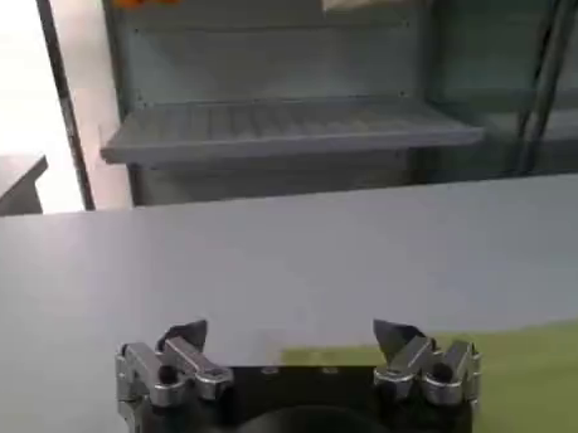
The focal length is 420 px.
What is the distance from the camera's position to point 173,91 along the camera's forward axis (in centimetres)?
121.8

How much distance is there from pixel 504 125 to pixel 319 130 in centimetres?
42.4

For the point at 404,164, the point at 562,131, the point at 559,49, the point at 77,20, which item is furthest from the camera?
the point at 404,164

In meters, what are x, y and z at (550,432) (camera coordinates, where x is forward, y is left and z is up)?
(0.227, -0.141, -0.117)

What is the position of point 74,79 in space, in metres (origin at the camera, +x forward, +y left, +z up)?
(1.286, 0.680, 0.433)

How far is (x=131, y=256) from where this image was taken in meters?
0.382

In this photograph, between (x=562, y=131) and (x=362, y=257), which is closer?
(x=362, y=257)

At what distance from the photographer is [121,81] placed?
1.166 metres

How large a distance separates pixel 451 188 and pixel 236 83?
87.7cm

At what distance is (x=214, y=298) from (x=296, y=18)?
1077 mm

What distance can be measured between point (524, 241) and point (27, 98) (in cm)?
154.4

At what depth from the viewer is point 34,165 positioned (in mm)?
612

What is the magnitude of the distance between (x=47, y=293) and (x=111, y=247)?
3.12 inches

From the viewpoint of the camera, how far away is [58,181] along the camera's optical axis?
149.8cm

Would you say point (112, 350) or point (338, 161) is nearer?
point (112, 350)

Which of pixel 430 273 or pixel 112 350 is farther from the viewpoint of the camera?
pixel 430 273

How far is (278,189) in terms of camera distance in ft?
4.528

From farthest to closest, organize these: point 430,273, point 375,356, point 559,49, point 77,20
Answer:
point 77,20, point 559,49, point 430,273, point 375,356

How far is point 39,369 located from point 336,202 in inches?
13.42

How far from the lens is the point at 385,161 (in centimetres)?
140.4

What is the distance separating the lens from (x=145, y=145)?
92.4cm

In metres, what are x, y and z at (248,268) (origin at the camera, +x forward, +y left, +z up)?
(0.365, 0.036, -0.046)

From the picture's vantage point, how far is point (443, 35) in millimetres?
1197
